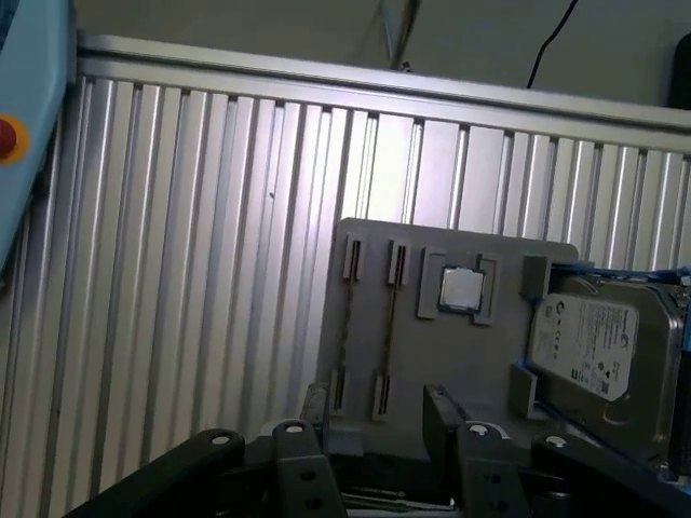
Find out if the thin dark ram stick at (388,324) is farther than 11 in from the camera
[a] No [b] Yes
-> [b]
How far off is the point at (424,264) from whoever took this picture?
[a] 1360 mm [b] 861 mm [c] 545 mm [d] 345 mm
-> [d]
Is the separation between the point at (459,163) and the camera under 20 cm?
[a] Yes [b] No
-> [b]
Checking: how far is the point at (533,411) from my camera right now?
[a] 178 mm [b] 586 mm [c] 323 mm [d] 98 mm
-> [c]
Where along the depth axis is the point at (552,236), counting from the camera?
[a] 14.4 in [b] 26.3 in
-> [a]
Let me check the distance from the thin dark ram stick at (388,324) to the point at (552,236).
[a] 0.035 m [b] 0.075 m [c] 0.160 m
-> [c]
